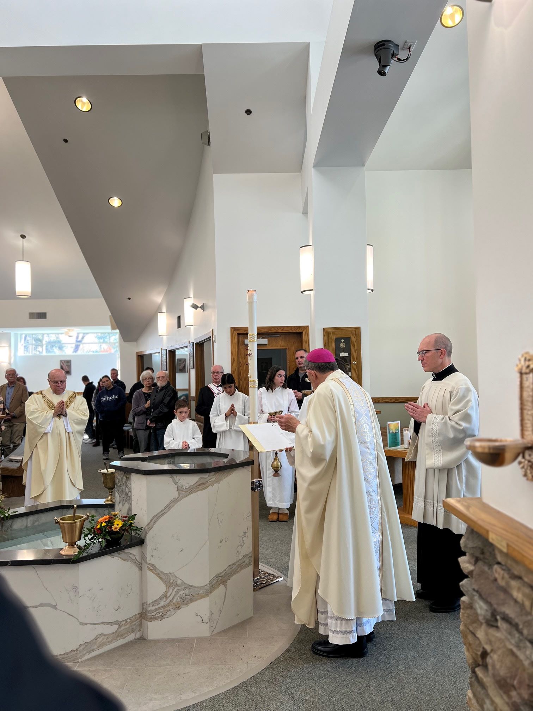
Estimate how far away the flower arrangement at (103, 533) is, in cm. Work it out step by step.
Edges: (73, 556), (141, 533)
True size ~ 40.3 cm
Apparent size = sqrt((141 - 73)**2 + (556 - 533)**2) = 72 px
Focal length ~ 540 px
Depth = focal length * true size / apparent size = 540 * 40.3 / 72 = 302.2 cm
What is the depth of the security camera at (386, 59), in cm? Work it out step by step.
Edges: (385, 39), (385, 76)
True size ~ 22.2 cm
Apparent size = 76 - 39 = 37 px
Depth = focal length * true size / apparent size = 540 * 22.2 / 37 = 324.0 cm
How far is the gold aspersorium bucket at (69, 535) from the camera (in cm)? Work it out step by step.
Edges: (71, 514), (71, 556)
True size ~ 22.3 cm
Apparent size = 556 - 514 = 42 px
Depth = focal length * true size / apparent size = 540 * 22.3 / 42 = 286.7 cm
